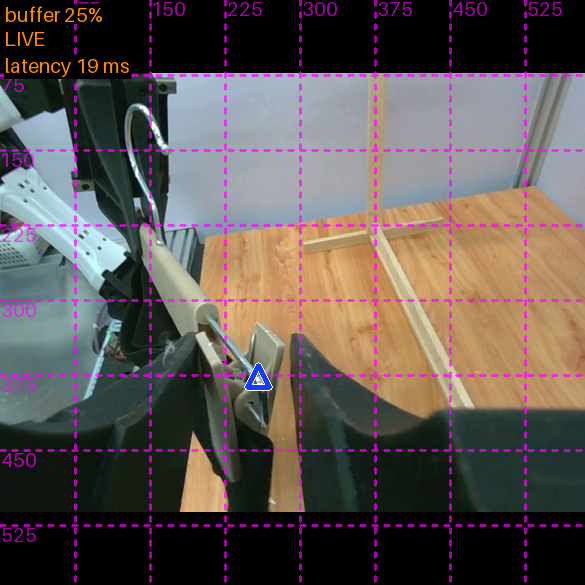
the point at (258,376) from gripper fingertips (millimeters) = 19
